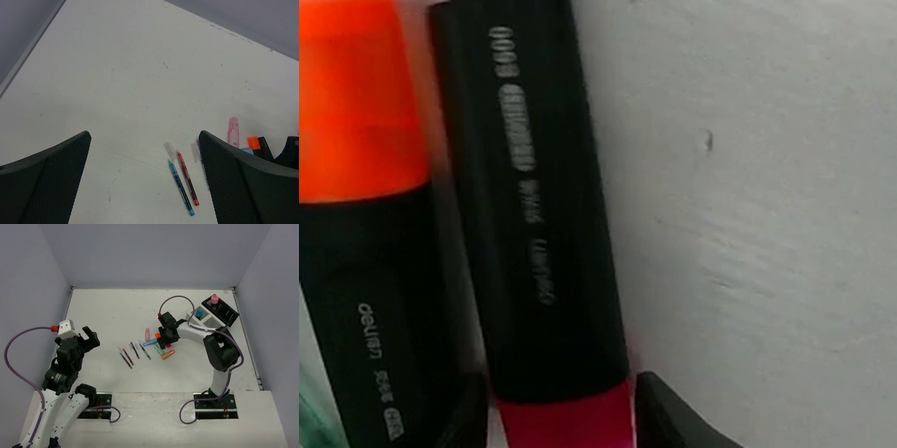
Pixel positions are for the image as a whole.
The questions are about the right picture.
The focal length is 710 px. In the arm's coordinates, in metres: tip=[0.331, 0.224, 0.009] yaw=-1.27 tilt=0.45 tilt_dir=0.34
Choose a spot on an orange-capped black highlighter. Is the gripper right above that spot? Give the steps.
Orange-capped black highlighter: at (348, 202)
Where the gripper would land: (562, 369)
Error right in the picture ≈ -0.035 m
Error up in the picture ≈ 0.041 m
Picture right, in the arm's axes = (cos(yaw), sin(yaw)) = (cos(-1.27), sin(-1.27)) = (0.296, -0.955)
Picture up, in the arm's axes = (-sin(yaw), cos(yaw)) = (0.955, 0.296)
Move = error right × picture right + error up × picture up = -0.035 × (0.296, -0.955) + 0.041 × (0.955, 0.296) = (0.029, 0.046) m
Target = tip + move = (0.331, 0.224) + (0.029, 0.046) = (0.360, 0.270) m
Distance to move = √(0.029² + 0.046²) = 0.054 m
Lined up (within 0.02 m)? 0.054 ≥ 0.02, so no
